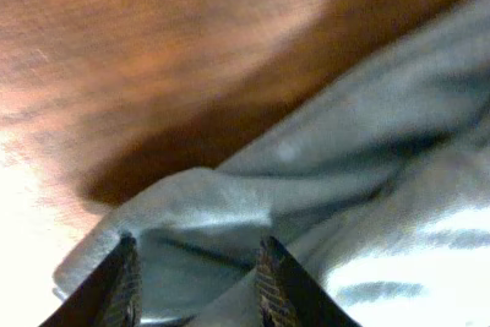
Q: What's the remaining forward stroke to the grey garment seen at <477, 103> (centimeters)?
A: 2.3 centimetres
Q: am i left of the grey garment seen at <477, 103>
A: Yes
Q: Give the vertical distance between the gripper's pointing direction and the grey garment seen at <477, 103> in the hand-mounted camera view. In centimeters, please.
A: Up by 3.0 centimetres
